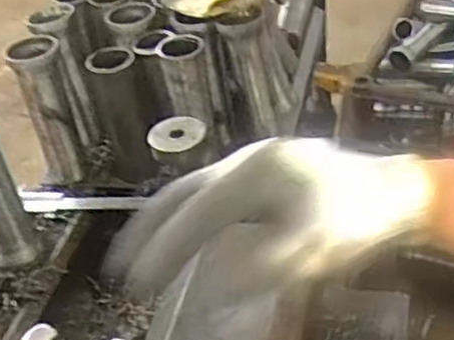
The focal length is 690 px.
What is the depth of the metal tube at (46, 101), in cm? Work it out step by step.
Edge pixels: (28, 36), (65, 184)
Actual span ≈ 18.6 cm
Span in pixels = √((65 − 28)² + (184 − 36)²) = 153 px
Depth = focal length × actual span ÷ span in pixels = 690 × 18.6 ÷ 153 = 83.9 cm
